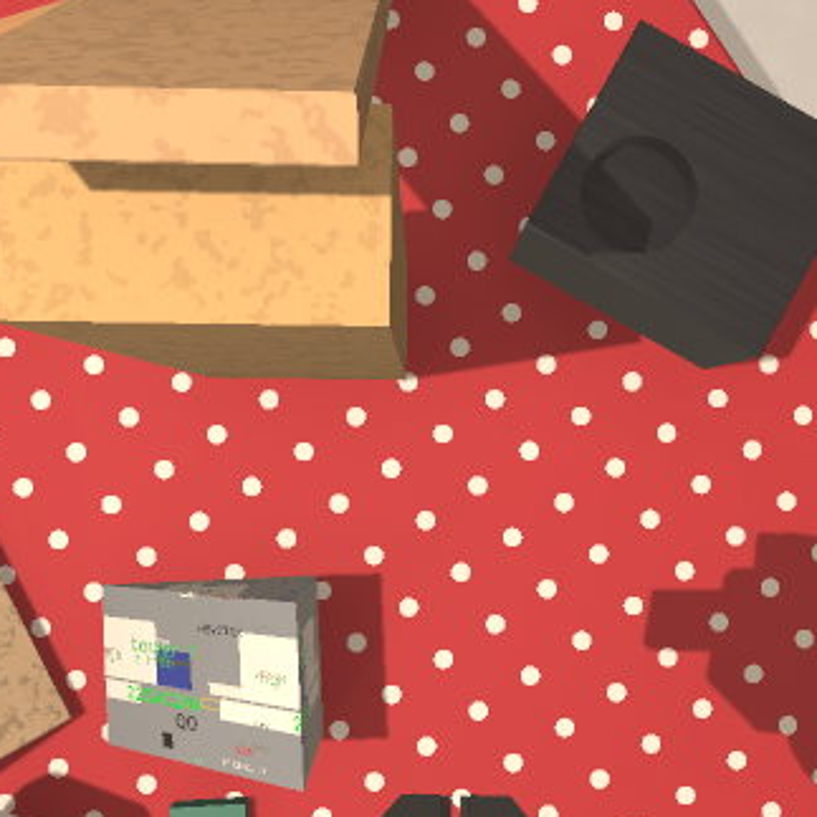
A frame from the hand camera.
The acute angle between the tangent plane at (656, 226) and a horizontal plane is 0°.
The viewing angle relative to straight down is 2°.
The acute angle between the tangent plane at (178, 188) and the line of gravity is 90°.
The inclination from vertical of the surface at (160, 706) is 50°.
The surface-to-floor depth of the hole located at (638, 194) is 11 mm.
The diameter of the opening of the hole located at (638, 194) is 32 mm.
